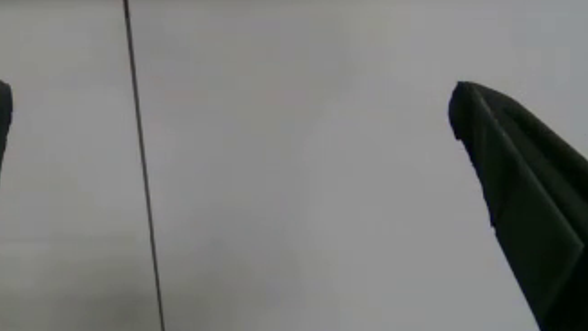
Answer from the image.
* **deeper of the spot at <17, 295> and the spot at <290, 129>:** spot at <17, 295>
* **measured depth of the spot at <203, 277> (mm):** 489
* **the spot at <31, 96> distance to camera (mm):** 325
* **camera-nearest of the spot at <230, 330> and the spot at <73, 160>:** spot at <73, 160>
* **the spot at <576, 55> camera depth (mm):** 378
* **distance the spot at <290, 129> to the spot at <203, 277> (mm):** 173
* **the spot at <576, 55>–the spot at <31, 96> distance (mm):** 322
